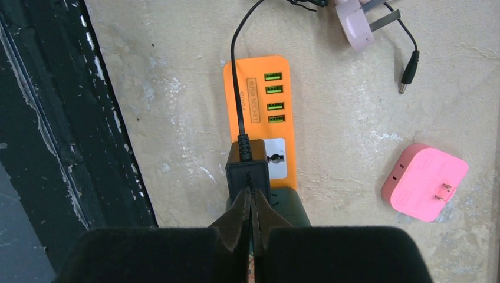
My fingers vs the orange plastic power strip at (263, 71): how far apart, left to right (mm)? Return JSON. Positive means right.
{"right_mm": 8}
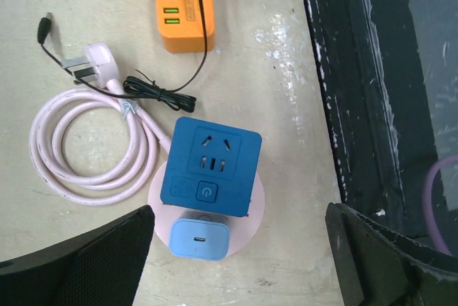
My fingers vs the orange plastic power strip at (180, 27): how far apart, left to right (mm)? Return JSON. Use signs: + is right.
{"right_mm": -61}
